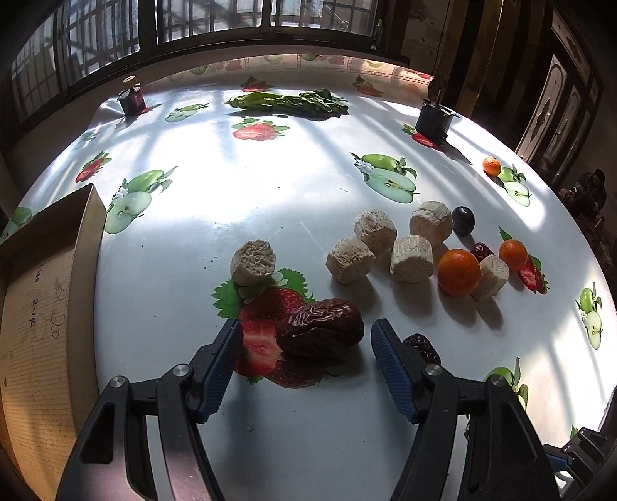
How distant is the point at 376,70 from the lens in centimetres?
43.9

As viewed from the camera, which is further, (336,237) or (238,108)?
(238,108)

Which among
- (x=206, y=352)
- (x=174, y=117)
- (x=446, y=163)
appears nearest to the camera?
(x=206, y=352)

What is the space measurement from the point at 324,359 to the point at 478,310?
0.409 feet

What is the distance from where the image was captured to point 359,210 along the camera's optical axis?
19.1cm

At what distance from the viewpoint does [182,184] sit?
7.75 inches

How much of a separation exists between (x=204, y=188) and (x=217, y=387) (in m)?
0.173

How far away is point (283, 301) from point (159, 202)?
15.0cm

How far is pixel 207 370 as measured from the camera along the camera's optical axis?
76 millimetres

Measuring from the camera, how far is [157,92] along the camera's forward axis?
15.24 inches

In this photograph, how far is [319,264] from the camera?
0.157 meters

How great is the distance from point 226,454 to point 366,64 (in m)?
0.697

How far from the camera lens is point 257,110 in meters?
0.321

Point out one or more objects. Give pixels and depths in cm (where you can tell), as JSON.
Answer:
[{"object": "cardboard box", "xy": [42, 308]}, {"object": "fruit-print table", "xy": [238, 192], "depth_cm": 19.2}, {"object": "red date", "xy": [320, 327], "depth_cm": 10.8}, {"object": "dark plum", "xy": [462, 220], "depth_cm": 17.8}]

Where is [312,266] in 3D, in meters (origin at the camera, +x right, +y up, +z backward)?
(0.003, -0.005, -0.155)

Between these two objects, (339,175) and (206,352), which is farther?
(339,175)

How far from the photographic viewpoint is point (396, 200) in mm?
206

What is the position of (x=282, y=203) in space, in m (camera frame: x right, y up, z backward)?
(-0.020, 0.045, -0.187)
